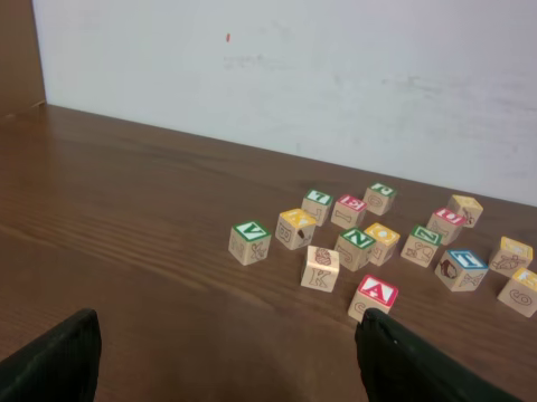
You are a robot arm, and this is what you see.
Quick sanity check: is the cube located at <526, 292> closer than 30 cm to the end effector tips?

no

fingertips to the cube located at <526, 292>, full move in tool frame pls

right 28.4 cm / down 15.4 cm / forward 19.7 cm

